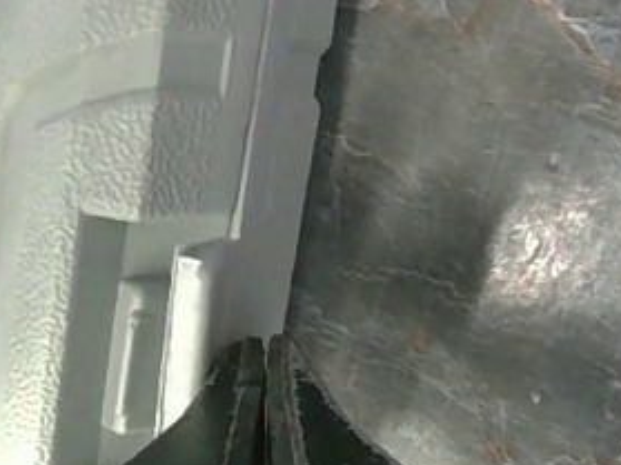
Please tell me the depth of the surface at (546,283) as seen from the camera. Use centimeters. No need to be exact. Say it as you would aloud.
Fourteen centimetres.
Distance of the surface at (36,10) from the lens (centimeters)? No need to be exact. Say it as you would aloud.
Thirteen centimetres.
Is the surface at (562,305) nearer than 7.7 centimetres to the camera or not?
No.
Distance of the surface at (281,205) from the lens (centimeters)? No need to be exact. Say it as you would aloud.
Fifteen centimetres.
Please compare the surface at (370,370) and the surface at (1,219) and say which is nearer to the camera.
The surface at (1,219).
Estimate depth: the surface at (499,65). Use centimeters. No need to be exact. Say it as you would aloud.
Fourteen centimetres.
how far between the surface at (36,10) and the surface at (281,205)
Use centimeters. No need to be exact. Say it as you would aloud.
Five centimetres.
